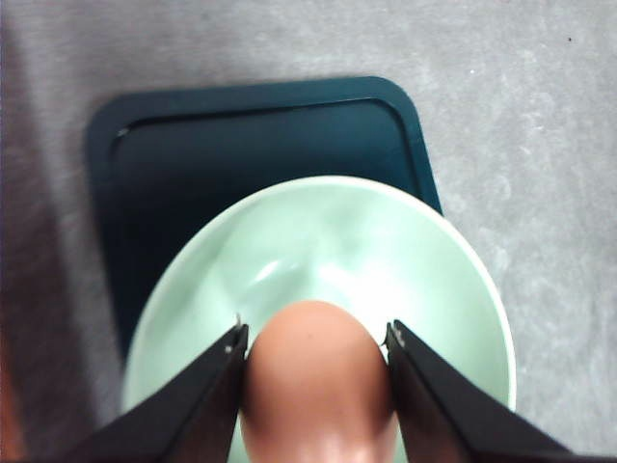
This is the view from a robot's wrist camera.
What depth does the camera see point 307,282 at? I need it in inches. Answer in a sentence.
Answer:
I'd say 8.0 inches.
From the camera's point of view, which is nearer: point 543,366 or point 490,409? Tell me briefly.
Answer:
Should be point 490,409.
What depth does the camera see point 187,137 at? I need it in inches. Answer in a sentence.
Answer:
It's about 7.9 inches away.
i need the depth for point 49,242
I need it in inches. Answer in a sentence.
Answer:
Its depth is about 7.0 inches.
